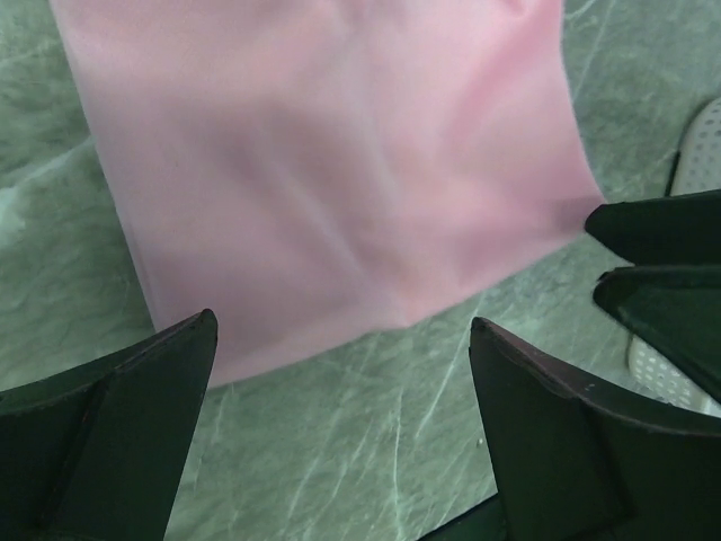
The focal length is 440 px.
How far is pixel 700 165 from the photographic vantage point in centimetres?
38.7

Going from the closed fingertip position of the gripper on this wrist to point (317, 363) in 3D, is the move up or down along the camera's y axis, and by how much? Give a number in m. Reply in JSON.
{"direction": "down", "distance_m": 0.030}

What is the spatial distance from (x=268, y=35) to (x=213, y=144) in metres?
0.04

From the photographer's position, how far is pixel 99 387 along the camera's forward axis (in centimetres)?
8.5

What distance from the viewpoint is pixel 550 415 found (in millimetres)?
86

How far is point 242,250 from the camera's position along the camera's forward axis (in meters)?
0.18

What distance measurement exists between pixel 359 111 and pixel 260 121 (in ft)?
0.15

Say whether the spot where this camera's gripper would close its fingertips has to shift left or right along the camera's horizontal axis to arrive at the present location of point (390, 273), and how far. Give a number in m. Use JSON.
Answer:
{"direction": "right", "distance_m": 0.022}

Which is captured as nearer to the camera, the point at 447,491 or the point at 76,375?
the point at 76,375

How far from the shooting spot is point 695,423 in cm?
6.3

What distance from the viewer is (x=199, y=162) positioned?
0.535ft

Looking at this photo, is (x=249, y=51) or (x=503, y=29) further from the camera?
(x=503, y=29)

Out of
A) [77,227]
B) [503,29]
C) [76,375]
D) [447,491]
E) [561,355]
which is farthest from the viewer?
[561,355]

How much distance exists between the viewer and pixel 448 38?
8.25 inches

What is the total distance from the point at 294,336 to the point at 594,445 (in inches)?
6.24

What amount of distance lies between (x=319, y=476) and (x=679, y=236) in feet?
0.73

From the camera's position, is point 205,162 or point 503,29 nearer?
point 205,162

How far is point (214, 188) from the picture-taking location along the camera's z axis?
6.67 inches

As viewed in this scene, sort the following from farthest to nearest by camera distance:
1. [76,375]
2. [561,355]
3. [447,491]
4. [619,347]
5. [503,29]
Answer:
[619,347] > [561,355] > [447,491] > [503,29] > [76,375]

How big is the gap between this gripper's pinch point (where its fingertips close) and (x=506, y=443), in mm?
63

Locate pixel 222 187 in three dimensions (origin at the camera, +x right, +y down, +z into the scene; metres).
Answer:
(-0.053, -0.033, 0.171)

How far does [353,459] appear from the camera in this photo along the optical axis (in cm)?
27.3

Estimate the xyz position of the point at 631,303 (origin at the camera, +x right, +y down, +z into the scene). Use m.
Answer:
(0.083, 0.009, 0.132)

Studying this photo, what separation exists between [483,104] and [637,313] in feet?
0.45

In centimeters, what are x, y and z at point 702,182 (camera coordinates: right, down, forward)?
(30.5, -8.1, 38.7)

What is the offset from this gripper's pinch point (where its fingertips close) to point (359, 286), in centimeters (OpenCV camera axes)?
(0.6, -1.1, 6.9)

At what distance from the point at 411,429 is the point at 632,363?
1.053ft
